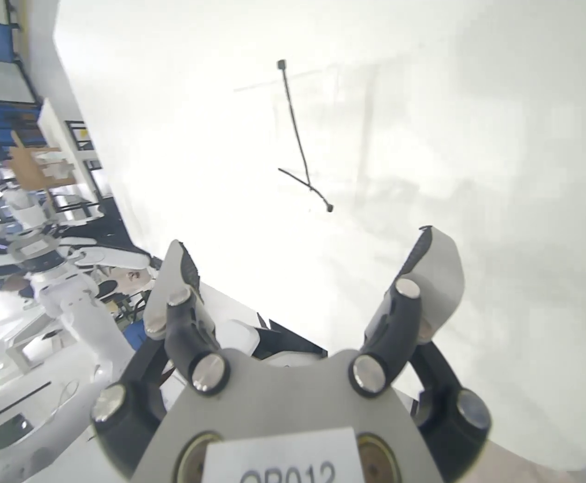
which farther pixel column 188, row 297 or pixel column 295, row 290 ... Pixel column 295, row 290
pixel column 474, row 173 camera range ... 11.3 centimetres
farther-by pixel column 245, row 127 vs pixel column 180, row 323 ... 14.7 centimetres
